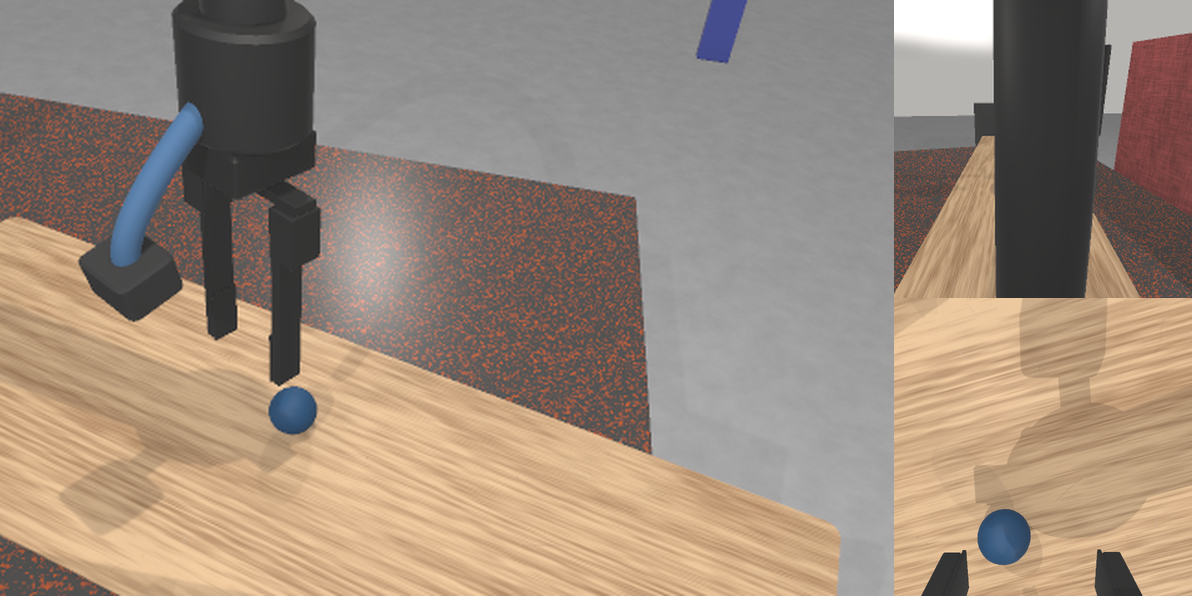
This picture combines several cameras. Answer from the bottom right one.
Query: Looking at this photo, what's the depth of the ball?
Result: 13.7 centimeters
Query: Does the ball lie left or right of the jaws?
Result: Left
